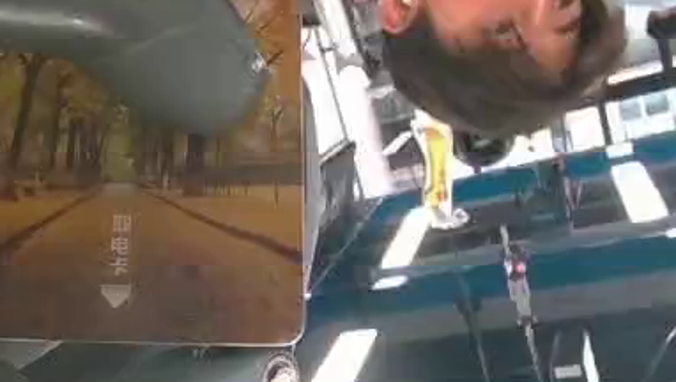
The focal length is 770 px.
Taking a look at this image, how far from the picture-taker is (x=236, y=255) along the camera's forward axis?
11.5 cm

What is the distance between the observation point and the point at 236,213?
0.383 ft

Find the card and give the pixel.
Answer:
(135,121)

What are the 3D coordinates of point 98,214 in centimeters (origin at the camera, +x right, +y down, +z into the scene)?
(-3.7, 0.4, 11.4)

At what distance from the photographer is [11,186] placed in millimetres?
115

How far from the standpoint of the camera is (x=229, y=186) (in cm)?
11.7

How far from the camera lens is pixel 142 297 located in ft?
0.368

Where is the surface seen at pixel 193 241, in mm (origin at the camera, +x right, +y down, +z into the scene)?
(-22, 8, 115)

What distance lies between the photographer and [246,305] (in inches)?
4.49

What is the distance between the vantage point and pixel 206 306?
11.3 cm

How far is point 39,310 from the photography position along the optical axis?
0.111 metres
